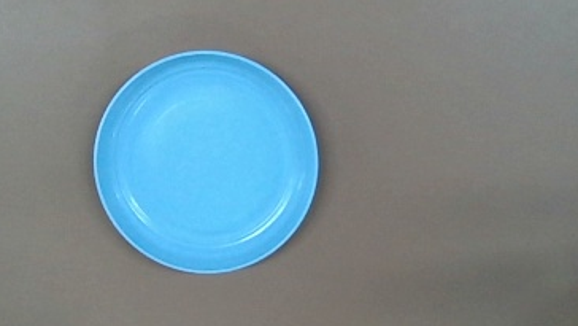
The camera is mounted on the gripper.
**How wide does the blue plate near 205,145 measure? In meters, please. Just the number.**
0.201

